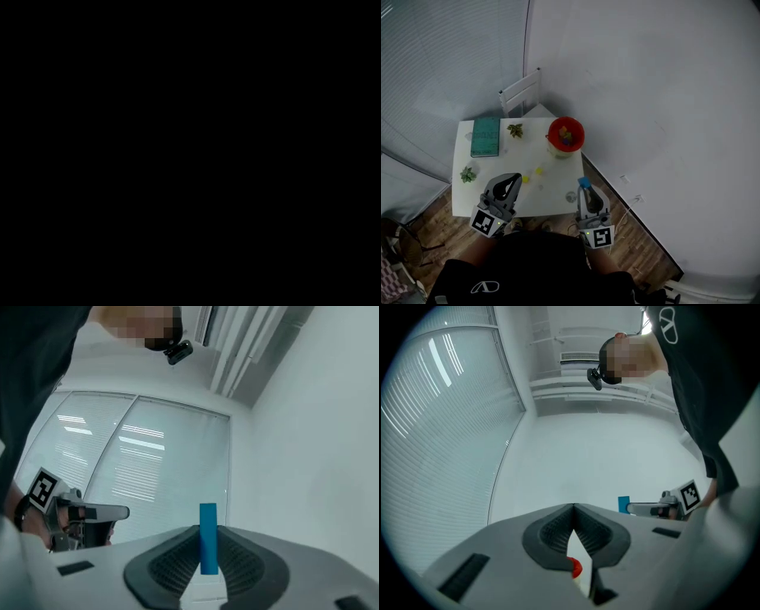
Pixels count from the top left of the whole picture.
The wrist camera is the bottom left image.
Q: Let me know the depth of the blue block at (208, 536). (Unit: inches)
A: 3.7
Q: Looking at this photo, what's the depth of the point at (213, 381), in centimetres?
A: 140.5
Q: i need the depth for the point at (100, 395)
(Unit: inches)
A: 54.2
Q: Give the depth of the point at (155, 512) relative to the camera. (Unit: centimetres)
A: 82.9
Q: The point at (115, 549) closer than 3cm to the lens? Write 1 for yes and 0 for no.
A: 0
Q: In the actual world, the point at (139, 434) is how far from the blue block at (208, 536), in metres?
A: 1.197
